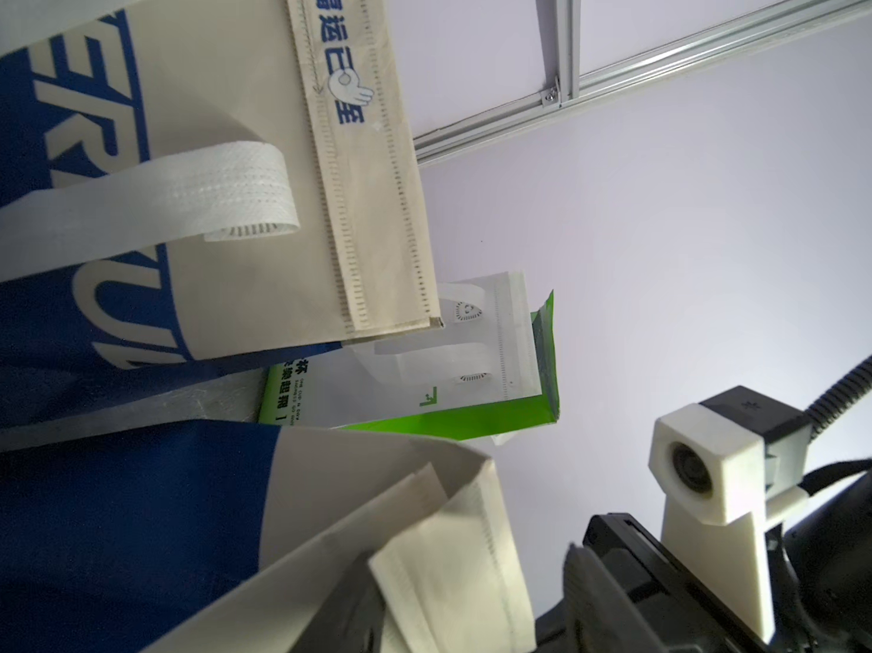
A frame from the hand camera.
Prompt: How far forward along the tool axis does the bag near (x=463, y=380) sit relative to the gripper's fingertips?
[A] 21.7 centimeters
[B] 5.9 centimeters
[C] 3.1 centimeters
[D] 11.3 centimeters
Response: [A]

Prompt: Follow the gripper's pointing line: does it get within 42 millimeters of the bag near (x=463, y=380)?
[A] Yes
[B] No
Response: [B]

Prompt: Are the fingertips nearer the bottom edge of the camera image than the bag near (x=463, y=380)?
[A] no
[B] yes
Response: [B]

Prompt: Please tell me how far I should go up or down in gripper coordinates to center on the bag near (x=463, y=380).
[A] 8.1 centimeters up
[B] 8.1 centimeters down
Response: [B]

